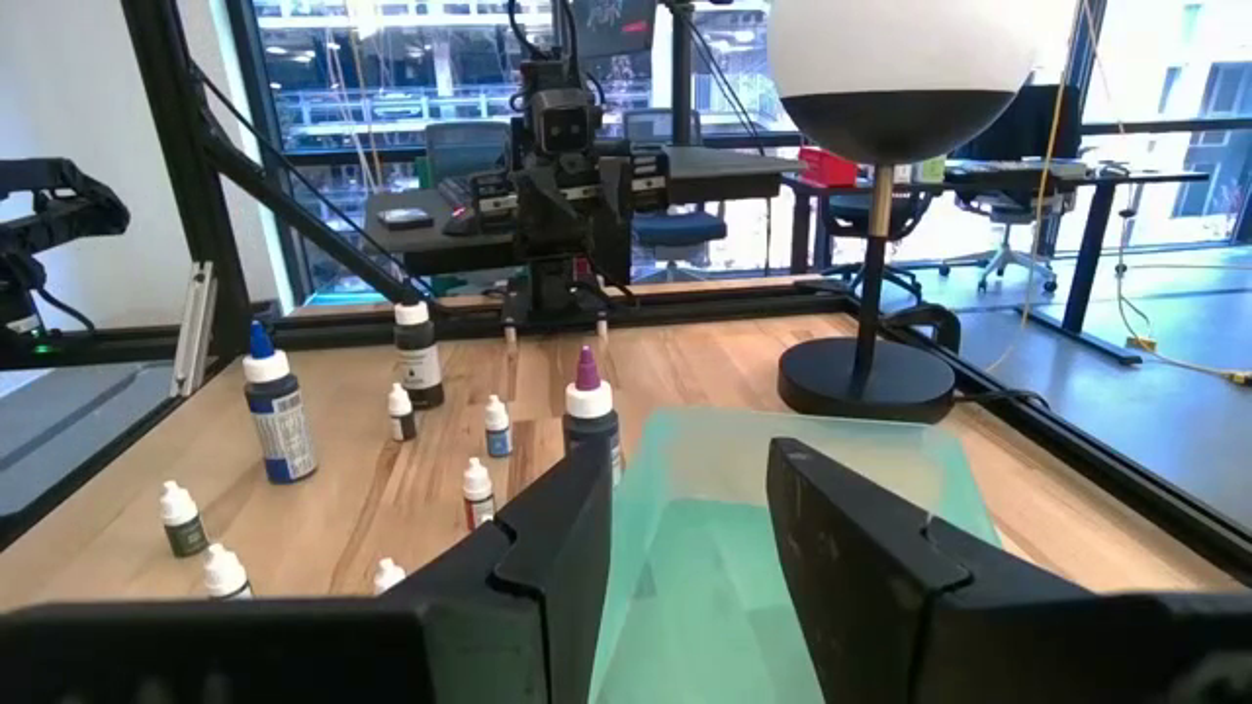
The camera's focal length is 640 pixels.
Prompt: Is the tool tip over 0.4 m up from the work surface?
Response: No

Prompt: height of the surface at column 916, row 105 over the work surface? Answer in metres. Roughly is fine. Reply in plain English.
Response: Its height is 0.25 m.

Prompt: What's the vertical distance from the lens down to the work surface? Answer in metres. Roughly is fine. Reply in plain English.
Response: It's 0.26 m up.

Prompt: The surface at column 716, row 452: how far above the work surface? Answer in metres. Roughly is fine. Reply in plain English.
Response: It's 0.04 m up.

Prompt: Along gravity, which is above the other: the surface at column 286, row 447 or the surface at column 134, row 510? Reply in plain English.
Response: The surface at column 286, row 447 is higher.

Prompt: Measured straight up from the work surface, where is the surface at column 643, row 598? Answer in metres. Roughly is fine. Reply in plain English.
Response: It's 0.00 m up.

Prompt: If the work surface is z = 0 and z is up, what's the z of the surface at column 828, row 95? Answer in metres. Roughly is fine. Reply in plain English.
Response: It's 0.26 m up.

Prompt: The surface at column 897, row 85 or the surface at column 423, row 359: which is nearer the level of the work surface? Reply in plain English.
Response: The surface at column 423, row 359 is lower.

